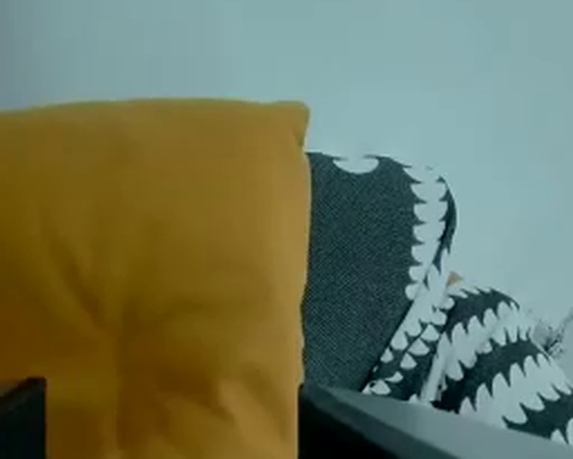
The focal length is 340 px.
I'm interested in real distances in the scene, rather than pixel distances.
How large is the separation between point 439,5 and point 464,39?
43mm

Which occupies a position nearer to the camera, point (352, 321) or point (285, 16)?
point (285, 16)

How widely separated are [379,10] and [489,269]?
0.311m

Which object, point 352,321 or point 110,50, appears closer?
point 110,50

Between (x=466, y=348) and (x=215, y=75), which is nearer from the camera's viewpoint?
(x=215, y=75)

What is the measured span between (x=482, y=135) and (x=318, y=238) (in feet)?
0.752

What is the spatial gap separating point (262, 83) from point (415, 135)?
0.159 m

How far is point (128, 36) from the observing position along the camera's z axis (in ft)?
0.735

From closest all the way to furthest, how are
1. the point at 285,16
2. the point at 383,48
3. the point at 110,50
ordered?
the point at 110,50, the point at 285,16, the point at 383,48

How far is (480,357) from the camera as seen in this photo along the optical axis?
0.962 feet

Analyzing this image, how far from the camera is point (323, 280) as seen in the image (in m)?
0.290

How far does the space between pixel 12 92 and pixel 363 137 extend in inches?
12.34

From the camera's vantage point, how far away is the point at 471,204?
38.4 centimetres

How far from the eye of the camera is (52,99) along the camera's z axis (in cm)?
22.1

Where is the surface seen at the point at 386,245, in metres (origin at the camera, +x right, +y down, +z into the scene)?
(0.086, 0.013, 0.306)

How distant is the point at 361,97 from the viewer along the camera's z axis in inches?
12.04

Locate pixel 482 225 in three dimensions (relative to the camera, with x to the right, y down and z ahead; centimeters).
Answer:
(22.7, -0.5, 39.5)

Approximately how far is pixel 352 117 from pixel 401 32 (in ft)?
0.298

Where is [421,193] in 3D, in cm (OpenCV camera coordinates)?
(12.4, -3.2, 32.0)

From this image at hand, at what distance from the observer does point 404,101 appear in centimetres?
32.1

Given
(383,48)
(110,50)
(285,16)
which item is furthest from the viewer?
(383,48)

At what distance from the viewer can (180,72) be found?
0.248 m

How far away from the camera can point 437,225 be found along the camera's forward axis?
32.2cm
